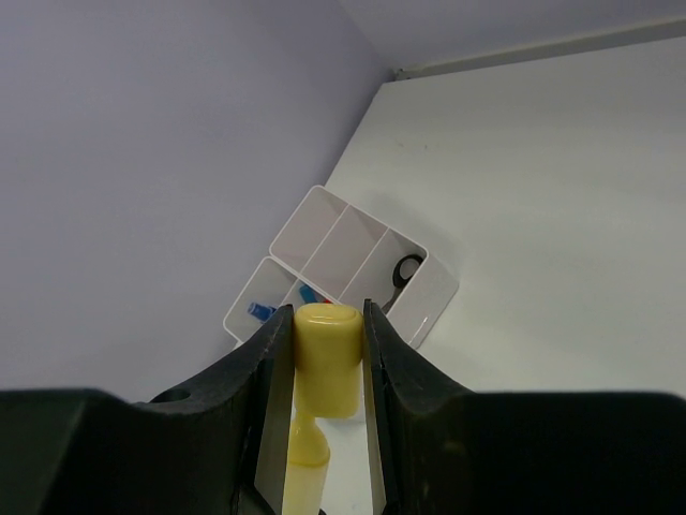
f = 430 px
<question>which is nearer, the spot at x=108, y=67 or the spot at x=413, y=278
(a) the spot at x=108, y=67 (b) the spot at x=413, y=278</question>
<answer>b</answer>
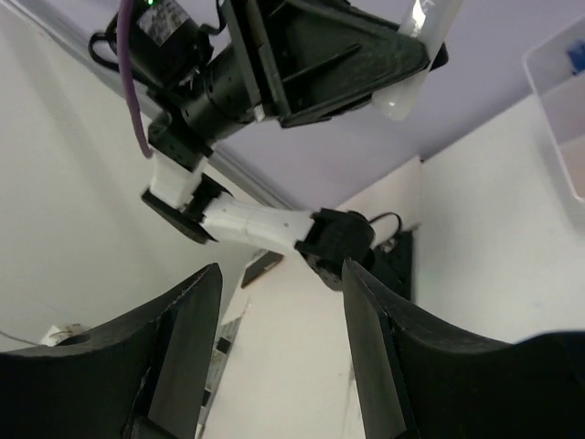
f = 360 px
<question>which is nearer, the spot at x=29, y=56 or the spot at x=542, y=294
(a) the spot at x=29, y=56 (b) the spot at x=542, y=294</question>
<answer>b</answer>
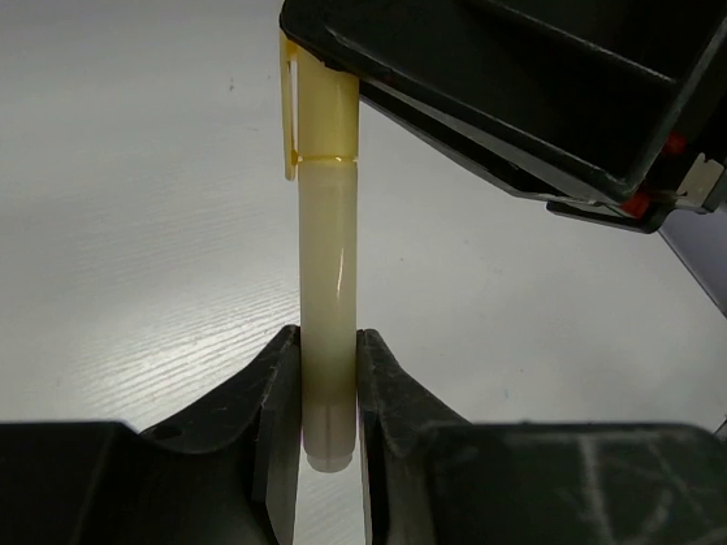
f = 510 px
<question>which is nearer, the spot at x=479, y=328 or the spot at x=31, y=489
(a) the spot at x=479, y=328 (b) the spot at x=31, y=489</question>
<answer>b</answer>
